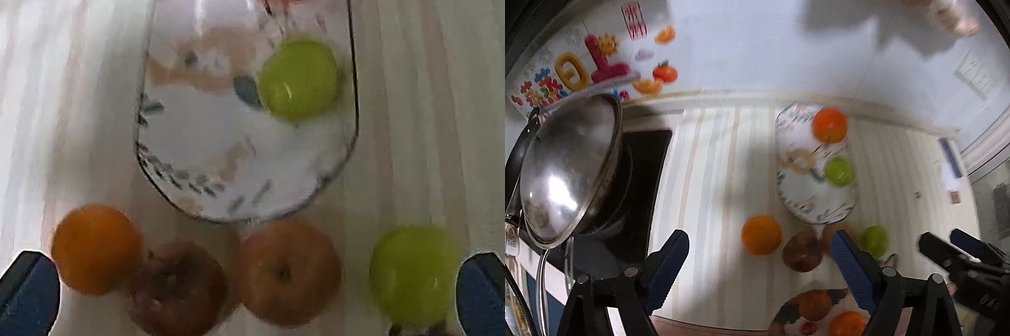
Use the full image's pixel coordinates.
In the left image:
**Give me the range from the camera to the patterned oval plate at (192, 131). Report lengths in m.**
0.378 metres

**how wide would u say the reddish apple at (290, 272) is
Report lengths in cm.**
6.2 centimetres

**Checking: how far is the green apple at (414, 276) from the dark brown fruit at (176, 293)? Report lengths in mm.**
134 millimetres

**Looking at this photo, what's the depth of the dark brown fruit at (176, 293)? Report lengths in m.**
0.284 metres

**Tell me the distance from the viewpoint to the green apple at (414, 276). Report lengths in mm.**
268 millimetres

